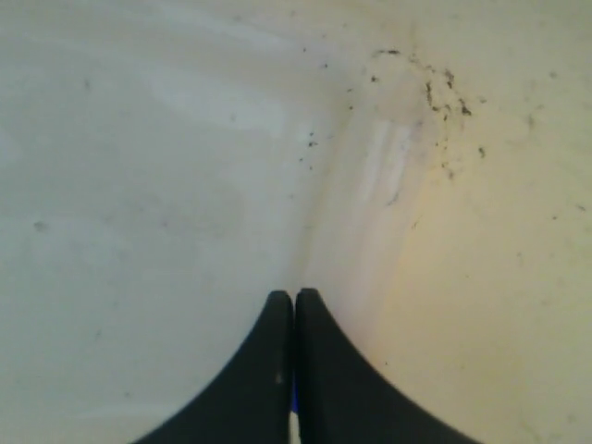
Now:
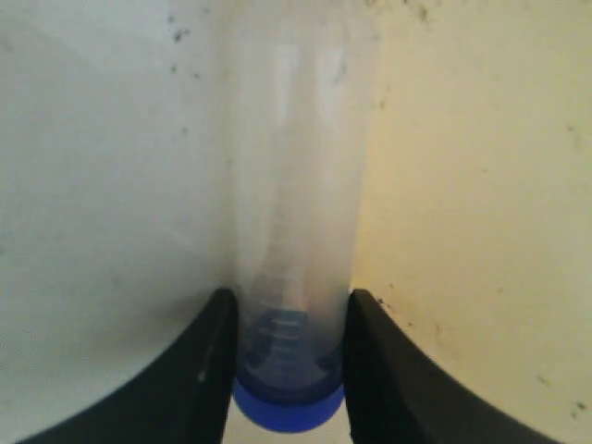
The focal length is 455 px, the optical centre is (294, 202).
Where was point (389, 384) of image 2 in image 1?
on the gripper
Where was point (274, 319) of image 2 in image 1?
moved
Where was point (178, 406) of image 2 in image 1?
on the gripper
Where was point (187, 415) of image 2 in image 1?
on the gripper
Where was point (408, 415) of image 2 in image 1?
on the gripper
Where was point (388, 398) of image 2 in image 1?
on the gripper
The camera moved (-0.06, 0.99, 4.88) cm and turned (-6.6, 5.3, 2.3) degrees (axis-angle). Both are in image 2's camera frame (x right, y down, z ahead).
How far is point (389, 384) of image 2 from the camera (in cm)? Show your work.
Match in image 1: it moves with the camera, so can't triangulate
Depth by eye ≈ 7.7 cm
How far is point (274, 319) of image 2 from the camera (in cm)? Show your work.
Match in image 1: it moved, so can't triangulate
Depth by eye ≈ 10.2 cm
